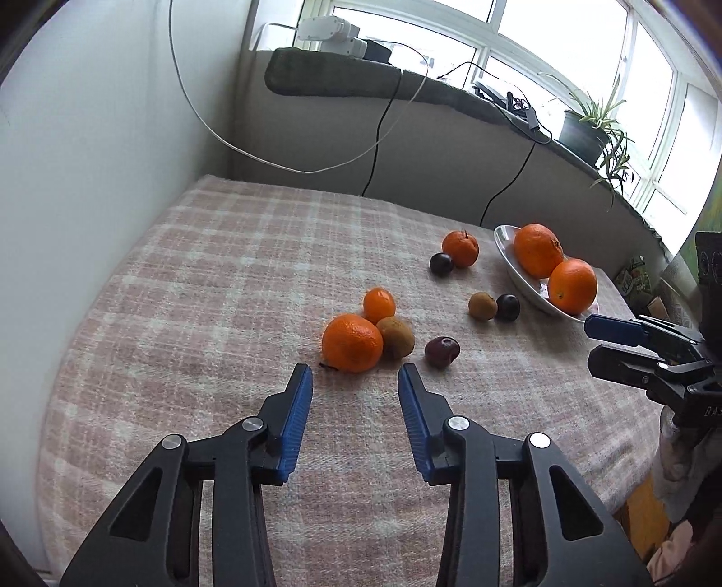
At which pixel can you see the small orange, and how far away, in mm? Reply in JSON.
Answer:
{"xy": [352, 343], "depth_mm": 155}

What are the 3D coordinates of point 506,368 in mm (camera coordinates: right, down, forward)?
(124, 57, 201)

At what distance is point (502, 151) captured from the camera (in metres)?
0.420

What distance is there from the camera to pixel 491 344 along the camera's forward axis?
0.722 feet

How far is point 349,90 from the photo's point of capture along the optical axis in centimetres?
35.1

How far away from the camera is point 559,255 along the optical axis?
0.278 m

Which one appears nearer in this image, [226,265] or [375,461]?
[375,461]

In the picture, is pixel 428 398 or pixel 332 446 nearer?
pixel 428 398

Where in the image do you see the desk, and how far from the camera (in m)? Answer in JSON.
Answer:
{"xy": [202, 280], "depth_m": 0.196}

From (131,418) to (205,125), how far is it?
0.354 m

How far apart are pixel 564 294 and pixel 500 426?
7.15 inches

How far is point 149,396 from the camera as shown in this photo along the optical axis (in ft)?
0.402

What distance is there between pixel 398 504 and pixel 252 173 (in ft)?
1.715

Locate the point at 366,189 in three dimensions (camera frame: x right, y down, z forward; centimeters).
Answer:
(1.9, -19.7, 47.0)

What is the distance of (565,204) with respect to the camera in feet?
1.612

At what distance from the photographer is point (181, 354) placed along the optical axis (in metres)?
0.148

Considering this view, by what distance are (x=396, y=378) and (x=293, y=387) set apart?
0.297ft

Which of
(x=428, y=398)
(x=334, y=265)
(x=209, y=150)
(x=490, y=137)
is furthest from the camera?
(x=490, y=137)

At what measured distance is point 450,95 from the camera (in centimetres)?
35.3
